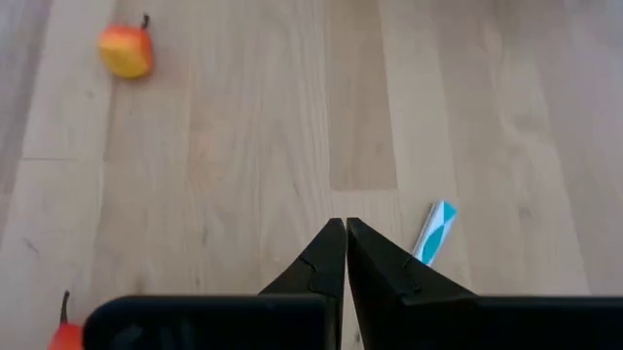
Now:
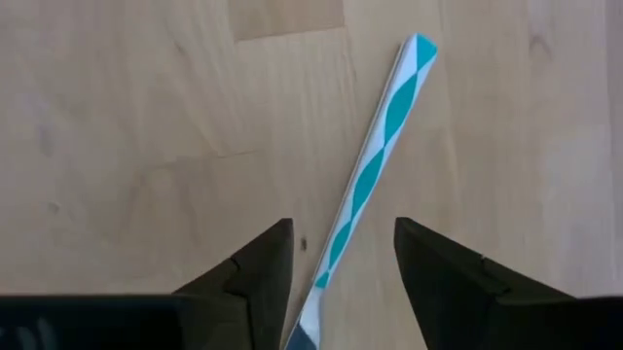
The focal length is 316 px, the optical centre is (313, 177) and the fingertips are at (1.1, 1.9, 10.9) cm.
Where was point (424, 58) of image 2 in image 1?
[448, 216]
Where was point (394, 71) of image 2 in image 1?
[429, 220]
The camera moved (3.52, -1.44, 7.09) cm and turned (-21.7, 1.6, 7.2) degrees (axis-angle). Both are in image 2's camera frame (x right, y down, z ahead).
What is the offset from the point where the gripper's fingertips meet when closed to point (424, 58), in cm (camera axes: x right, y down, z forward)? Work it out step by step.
Same point in image 1: (448, 216)
Lens distortion: small, but the parallax is too slight for a reliable depth
Depth ≈ 14.3 cm
Right of the camera = (x - centre x) * depth / focal length = (424 - 313) * 14.3 / 316 = 5.0 cm
Down from the camera = (y - centre y) * depth / focal length = (58 - 177) * 14.3 / 316 = -5.4 cm
From the fingertips = (right, down, depth) - fingertips = (5.0, -5.4, 14.3) - (1.1, 1.9, 10.9) = (3.9, -7.3, 3.4) cm
Between the fingers? no
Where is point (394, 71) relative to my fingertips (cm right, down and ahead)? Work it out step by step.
Same point in image 1: (429, 220)
Lens distortion: small
Without the rotation = (429, 220) rotated by (21.7, -1.6, -7.2) degrees = (419, 84)
Shift in x = 419 - 394 = 25 px
Pixels from centre = 419 - 313 = 106 px
Depth = (focal length * move right - pixels from centre * move ahead) / shift = (316 * 3.52 - 106 * 7.09) / 25 = (1112.32 - 751.54) / 25 = 360.78 / 25 = 14.4 cm
Right of the camera = (x - centre x) * depth / focal length = (394 - 313) * 14.4 / 316 = 3.7 cm
Down from the camera = (y - centre y) * depth / focal length = (71 - 177) * 14.4 / 316 = -4.8 cm
From the fingertips = (right, down, depth) - fingertips = (3.7, -4.8, 14.4) - (1.1, 1.9, 10.9) = (2.6, -6.7, 3.5) cm
Between the fingers? no
